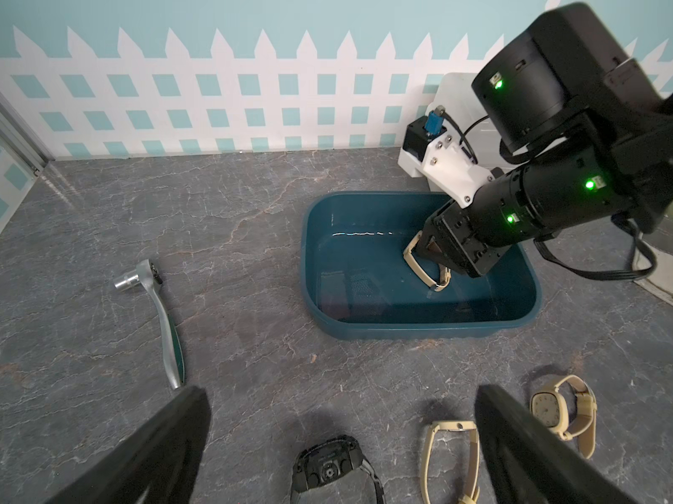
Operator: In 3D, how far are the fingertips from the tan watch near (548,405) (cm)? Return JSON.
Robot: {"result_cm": 28.6}
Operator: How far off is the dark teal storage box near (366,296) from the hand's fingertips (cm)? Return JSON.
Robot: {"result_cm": 24.5}
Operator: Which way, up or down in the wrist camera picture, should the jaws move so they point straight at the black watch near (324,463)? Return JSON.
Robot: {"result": "down"}
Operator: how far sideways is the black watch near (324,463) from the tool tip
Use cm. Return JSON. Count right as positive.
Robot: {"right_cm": -1.0}
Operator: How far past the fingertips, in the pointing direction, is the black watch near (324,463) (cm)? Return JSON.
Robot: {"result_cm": 5.6}
